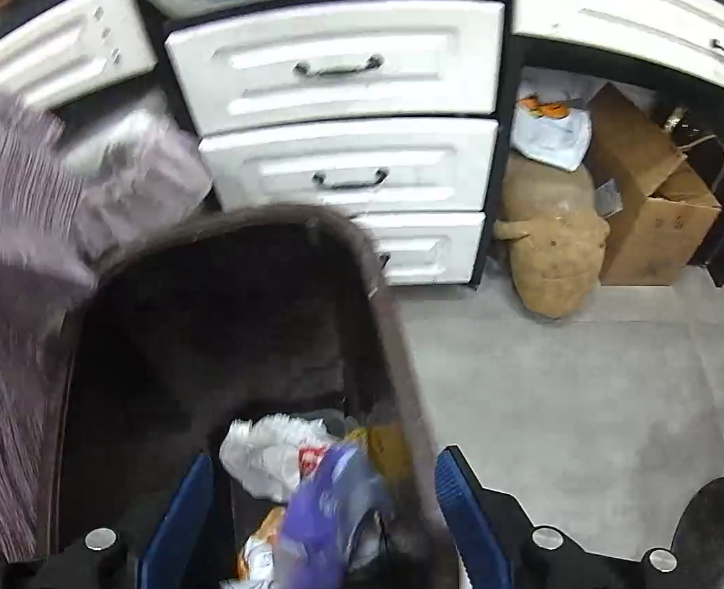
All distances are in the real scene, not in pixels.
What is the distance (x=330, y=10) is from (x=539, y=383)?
2.326 ft

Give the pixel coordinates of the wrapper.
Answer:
[325,525]

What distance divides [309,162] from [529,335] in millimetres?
539

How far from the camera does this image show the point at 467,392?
755 millimetres

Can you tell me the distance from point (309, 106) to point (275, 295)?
34.8 centimetres

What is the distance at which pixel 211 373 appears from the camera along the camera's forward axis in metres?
0.390

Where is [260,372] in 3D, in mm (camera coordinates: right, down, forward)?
(-100, 76, 408)

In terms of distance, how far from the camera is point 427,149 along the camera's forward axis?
600 mm

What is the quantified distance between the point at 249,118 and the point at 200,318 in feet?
1.180

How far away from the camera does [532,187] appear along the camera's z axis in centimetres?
74.5

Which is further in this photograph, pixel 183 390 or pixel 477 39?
pixel 477 39

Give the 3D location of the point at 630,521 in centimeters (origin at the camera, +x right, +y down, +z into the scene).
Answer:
(49.8, 38.2, 57.2)

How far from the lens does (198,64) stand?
487 mm

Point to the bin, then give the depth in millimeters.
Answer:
(394, 345), 212 millimeters

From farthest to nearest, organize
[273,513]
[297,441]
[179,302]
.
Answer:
[297,441], [273,513], [179,302]

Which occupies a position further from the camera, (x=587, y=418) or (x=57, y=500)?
(x=587, y=418)

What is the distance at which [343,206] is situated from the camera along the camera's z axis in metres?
0.686

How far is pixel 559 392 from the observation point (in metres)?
0.741

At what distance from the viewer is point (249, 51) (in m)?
0.482
